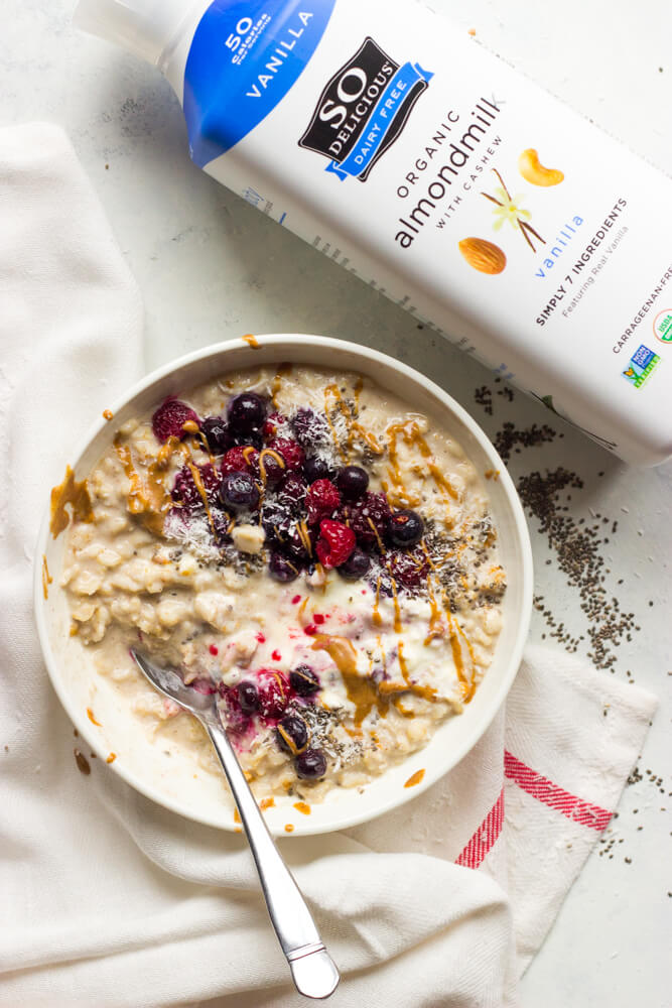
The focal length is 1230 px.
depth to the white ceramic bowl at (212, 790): 47 centimeters
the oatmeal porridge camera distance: 46 centimeters
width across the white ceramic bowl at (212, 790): 19 centimeters
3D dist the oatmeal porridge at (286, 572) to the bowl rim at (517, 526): 9 centimeters
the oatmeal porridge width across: 17 centimeters
